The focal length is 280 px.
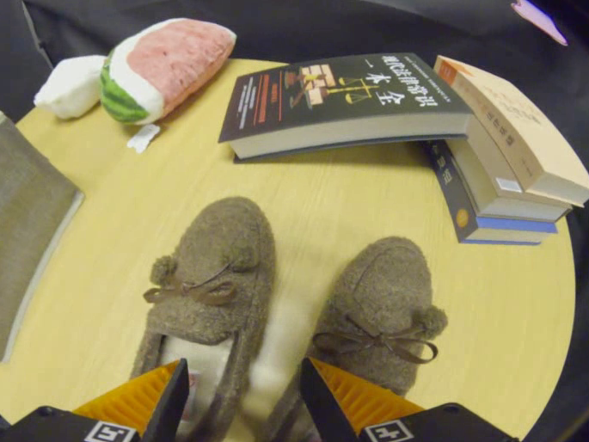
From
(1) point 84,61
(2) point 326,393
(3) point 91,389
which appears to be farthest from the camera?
(1) point 84,61

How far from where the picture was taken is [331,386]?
102 mm

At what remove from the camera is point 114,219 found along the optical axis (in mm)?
258

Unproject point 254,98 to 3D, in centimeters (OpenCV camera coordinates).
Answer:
(-4.4, -17.6, 31.1)

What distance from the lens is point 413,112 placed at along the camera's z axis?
0.233 m

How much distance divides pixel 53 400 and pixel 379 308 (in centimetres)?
32.6

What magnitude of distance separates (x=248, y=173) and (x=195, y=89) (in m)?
0.199

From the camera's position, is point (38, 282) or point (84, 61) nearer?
point (38, 282)

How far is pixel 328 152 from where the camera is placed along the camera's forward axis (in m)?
0.331

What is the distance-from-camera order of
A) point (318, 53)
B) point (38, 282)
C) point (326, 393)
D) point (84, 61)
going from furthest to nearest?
point (318, 53) → point (84, 61) → point (38, 282) → point (326, 393)

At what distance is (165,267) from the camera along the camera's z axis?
0.171 meters

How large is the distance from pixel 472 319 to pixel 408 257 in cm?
13.5

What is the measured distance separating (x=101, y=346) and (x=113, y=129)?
36.4 centimetres

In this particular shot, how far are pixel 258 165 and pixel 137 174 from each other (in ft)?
0.492

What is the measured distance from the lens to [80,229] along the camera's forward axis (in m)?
0.247

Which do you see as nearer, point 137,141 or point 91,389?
point 91,389

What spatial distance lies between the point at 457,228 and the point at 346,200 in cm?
13.3

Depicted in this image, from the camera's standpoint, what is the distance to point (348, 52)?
0.479m

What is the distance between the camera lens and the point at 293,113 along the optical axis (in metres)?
0.274

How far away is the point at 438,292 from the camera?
0.777ft

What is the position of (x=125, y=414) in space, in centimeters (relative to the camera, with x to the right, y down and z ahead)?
(-5.8, 8.1, 6.2)

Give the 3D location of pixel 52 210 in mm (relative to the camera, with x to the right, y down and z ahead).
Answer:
(-271, -22, 226)

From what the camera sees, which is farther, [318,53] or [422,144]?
[318,53]
